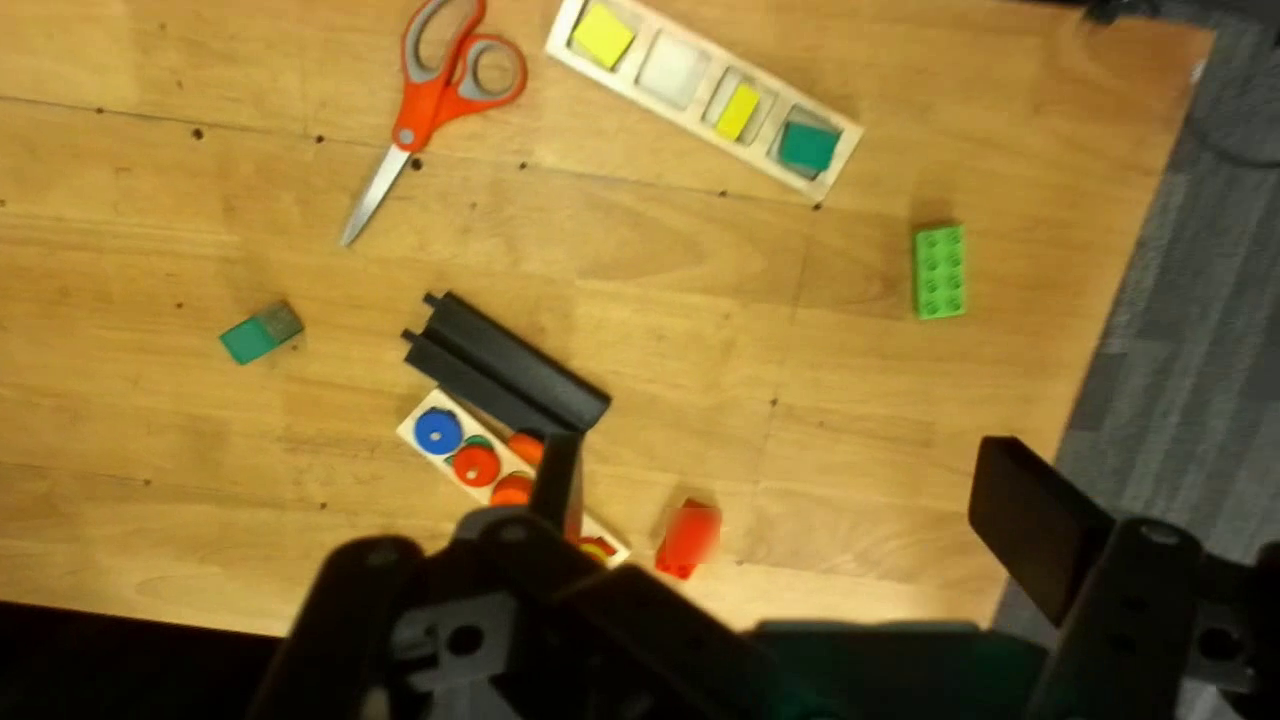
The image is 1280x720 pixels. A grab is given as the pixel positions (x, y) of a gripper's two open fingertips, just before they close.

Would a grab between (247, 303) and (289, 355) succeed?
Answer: Yes

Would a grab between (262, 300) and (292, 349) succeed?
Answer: Yes

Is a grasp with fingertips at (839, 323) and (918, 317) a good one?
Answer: No

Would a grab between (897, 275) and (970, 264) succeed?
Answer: Yes

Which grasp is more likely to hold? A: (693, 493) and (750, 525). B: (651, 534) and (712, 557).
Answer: B

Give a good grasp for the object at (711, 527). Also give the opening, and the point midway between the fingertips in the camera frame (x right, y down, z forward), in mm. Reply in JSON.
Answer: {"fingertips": [[659, 519], [718, 547]], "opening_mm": 57, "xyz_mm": [38, 143, 618]}

